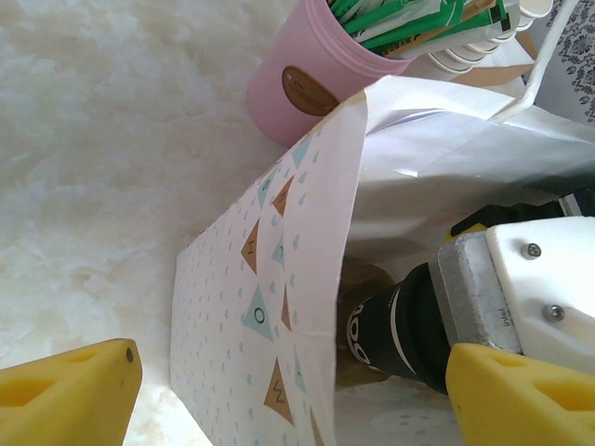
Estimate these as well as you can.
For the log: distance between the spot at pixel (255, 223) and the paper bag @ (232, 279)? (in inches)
Approximately 1.4 in.
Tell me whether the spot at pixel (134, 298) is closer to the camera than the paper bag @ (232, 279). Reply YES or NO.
NO.
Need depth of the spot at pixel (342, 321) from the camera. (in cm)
Approximately 35.5 cm.
